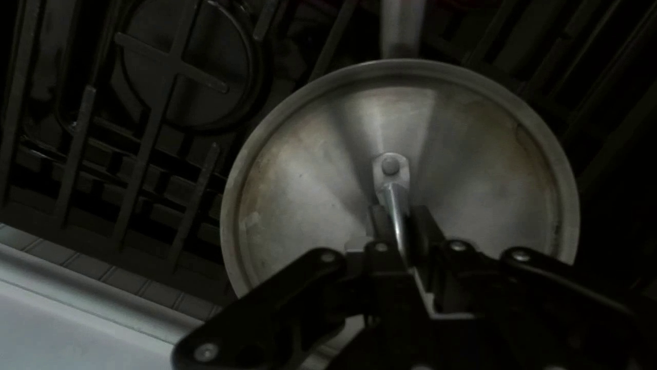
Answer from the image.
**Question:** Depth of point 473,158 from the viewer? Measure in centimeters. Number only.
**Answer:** 18.9

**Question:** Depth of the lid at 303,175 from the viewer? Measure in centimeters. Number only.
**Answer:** 20.4

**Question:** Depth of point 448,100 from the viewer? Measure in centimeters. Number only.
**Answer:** 19.0

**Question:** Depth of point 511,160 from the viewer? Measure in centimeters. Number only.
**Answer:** 18.8

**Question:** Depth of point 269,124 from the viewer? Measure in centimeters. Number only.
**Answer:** 20.3

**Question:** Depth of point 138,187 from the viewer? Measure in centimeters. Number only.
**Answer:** 32.8

